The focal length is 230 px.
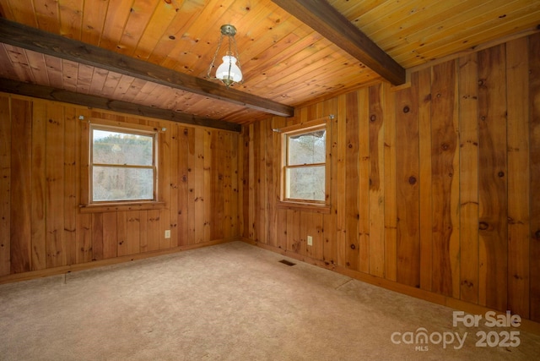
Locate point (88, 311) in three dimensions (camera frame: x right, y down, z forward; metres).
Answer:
(-1.60, 1.15, 2.01)

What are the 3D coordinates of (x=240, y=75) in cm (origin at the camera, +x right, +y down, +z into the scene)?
(-25, -87, 189)

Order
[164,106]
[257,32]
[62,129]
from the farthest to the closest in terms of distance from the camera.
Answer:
[164,106] > [62,129] > [257,32]

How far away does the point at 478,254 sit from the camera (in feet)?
6.47

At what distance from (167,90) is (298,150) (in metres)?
2.02

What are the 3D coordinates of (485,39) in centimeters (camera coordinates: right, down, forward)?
(176, -115, 187)

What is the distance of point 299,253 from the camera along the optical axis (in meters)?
3.46

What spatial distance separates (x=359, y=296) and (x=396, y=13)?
96.4 inches

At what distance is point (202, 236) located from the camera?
4.13 metres

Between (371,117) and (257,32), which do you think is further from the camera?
(371,117)

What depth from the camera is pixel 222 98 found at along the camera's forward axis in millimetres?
2805

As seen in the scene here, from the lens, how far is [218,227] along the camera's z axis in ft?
14.3

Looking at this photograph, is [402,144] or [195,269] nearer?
[402,144]

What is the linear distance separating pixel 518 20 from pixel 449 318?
2355 millimetres

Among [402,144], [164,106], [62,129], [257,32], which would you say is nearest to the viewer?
[257,32]

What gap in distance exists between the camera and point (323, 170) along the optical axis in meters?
3.23

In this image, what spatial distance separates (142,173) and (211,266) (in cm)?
182

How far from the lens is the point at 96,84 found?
2.74m

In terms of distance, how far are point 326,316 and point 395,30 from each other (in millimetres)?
2374

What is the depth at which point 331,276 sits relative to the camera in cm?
281

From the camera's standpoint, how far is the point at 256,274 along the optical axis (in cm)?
288

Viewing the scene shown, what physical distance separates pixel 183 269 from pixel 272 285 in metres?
1.27

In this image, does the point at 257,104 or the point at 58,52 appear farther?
the point at 257,104
